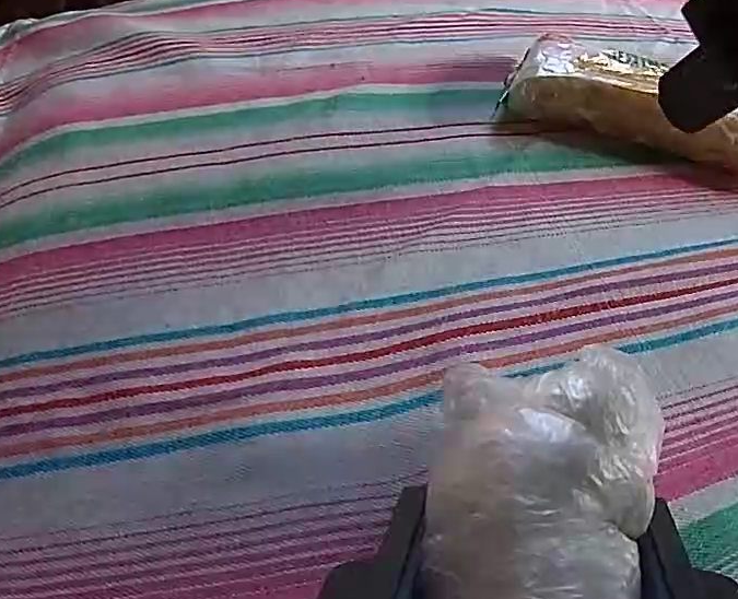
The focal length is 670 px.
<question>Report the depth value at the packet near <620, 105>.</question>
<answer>21.4 cm.</answer>
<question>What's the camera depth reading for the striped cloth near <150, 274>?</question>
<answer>16.9 cm.</answer>
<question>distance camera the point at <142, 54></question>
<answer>26.5 cm.</answer>
